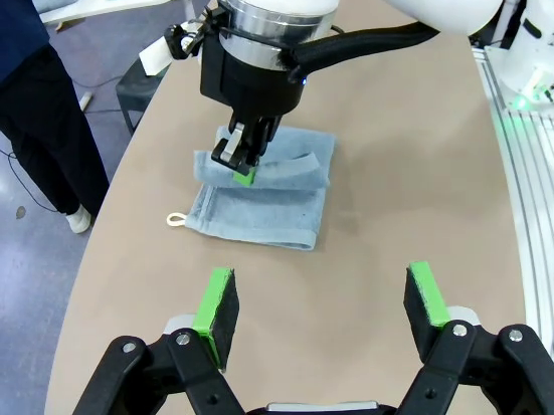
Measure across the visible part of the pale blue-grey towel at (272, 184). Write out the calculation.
Physical size ≈ 17.2 cm
Edges: (194, 173), (325, 192)
Size in pixels = √((325 − 194)² + (192 − 173)²) = 132 px
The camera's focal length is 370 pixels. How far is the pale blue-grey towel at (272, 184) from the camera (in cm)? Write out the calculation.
Depth = focal length × physical size ÷ size in pixels = 370 × 17.2 ÷ 132 = 48.2 cm
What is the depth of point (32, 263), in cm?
132.8
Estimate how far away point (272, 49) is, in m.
0.259
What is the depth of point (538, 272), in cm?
55.7
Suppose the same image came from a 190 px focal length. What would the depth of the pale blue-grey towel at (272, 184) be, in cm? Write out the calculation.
Depth = focal length × physical size ÷ size in pixels = 190 × 17.2 ÷ 132 = 24.8 cm
